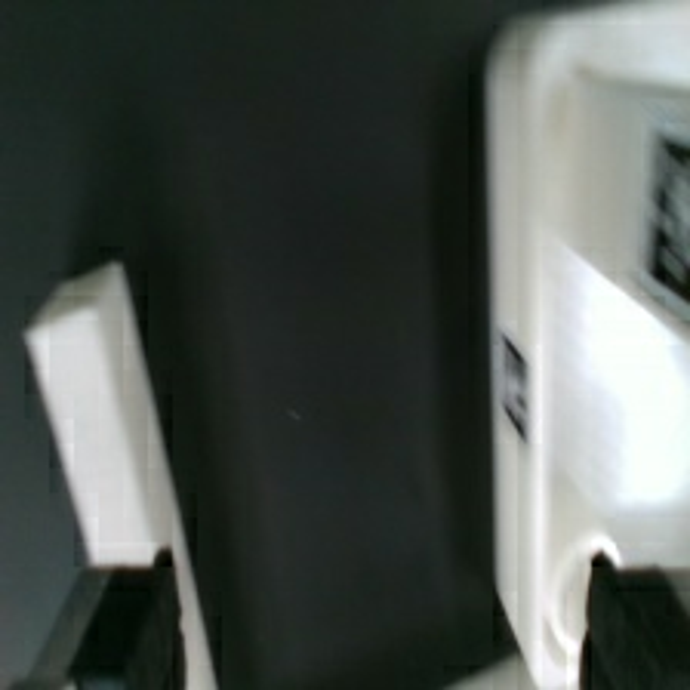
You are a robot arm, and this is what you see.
depth of the point at column 112, row 60 - 171 mm.
depth of the point at column 383, row 512 - 225 mm.
depth of the point at column 580, row 343 - 220 mm.
depth of the point at column 198, row 281 - 191 mm.
depth of the point at column 251, row 97 - 181 mm.
depth of the point at column 103, row 346 - 171 mm.
the point at column 352, row 500 range from camera - 221 mm.
